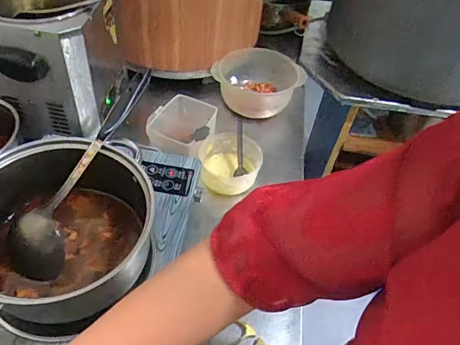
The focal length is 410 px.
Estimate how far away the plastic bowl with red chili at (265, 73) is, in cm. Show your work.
Edge pixels: (211, 74), (306, 74)
Real size ≈ 20.3 cm
Apparent size = 306 - 211 = 95 px
Depth = focal length · real size / apparent size = 410 · 20.3 / 95 = 87.6 cm
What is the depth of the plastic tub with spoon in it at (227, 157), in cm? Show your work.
Edge pixels: (198, 157), (263, 157)
Real size ≈ 11.6 cm
Apparent size = 263 - 198 = 65 px
Depth = focal length · real size / apparent size = 410 · 11.6 / 65 = 73.2 cm
